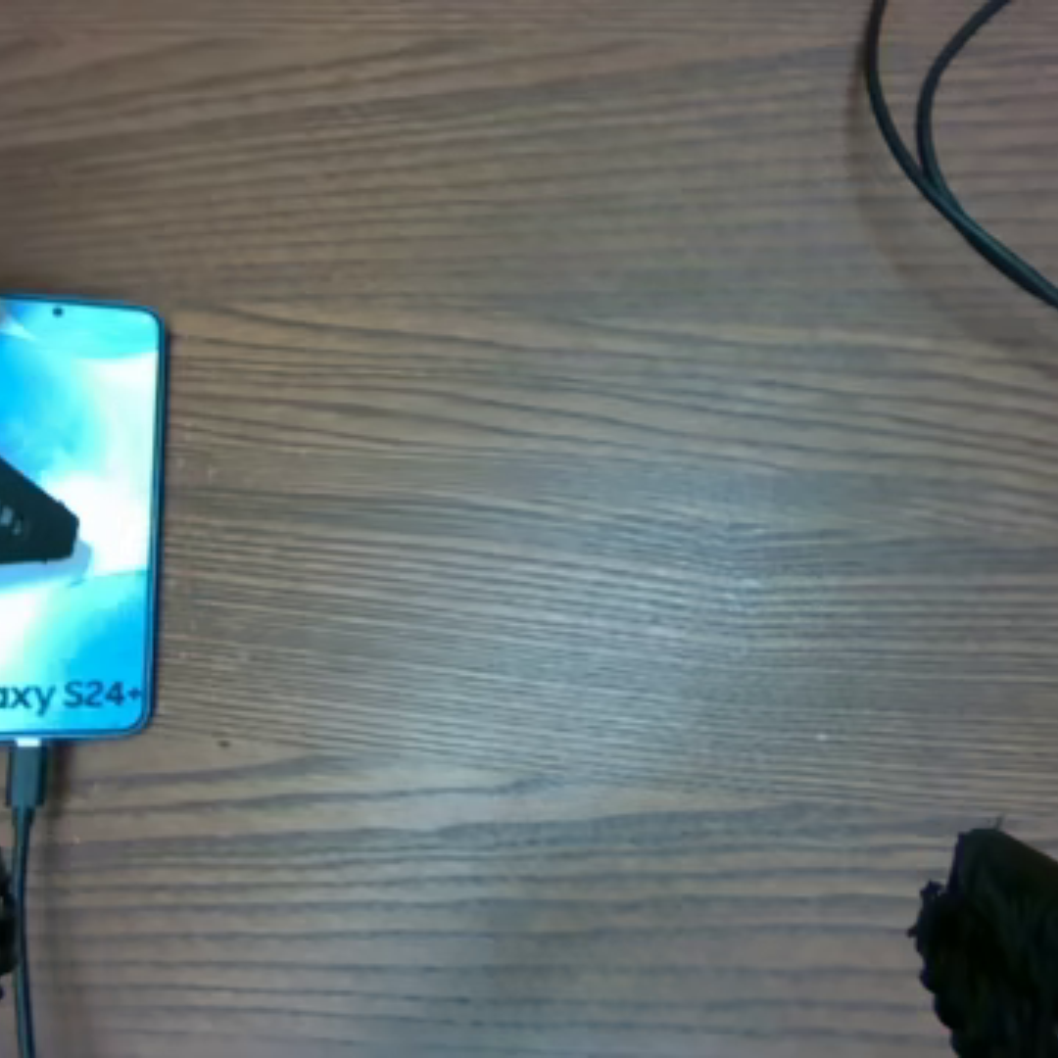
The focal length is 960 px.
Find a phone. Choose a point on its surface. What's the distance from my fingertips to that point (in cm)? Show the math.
Where the fingertips would meet: pixel (483, 874), depth ≈ 9.5 cm
Phone: pixel (33, 630), depth ≈ 32.8 cm
Ahead = object depth - fingertip depth = 32.8 - 9.5 = 23.3 cm
Right of the fingertips ≈ -15.6 cm
Down from the fingertips ≈ 0.2 cm
Distance = sqrt(ahead^2 + right^2 + down^2) = sqrt(23.3^2 + (-15.6)^2 + 0.2^2) = 28.0 cm
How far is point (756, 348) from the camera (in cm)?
33.9
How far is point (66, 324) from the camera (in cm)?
35.8
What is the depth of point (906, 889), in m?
0.295
